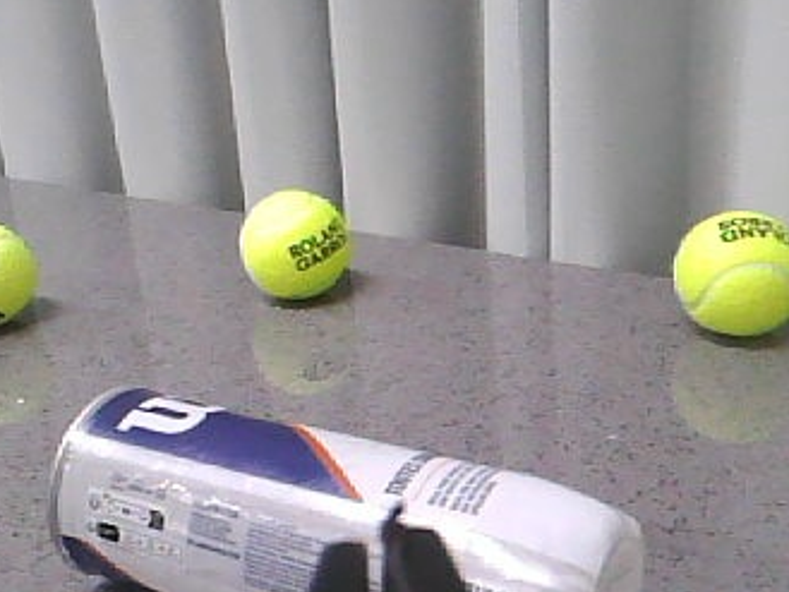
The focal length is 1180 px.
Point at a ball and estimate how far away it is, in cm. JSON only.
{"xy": [739, 267], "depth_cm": 59.9}
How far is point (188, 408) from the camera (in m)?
0.441
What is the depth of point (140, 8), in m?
0.875
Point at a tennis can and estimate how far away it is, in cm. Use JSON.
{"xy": [202, 504], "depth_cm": 40.6}
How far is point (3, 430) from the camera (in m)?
0.596
